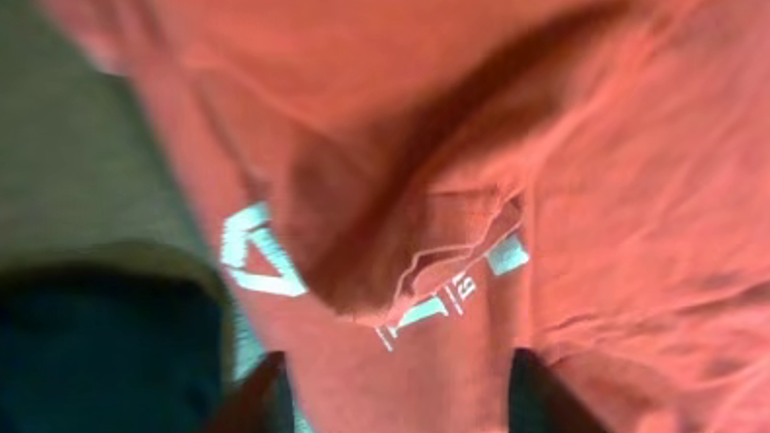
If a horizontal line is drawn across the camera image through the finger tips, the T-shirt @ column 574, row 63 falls above it.
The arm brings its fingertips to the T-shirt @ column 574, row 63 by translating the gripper 0.06 m right, 0.01 m up and 0.13 m forward.
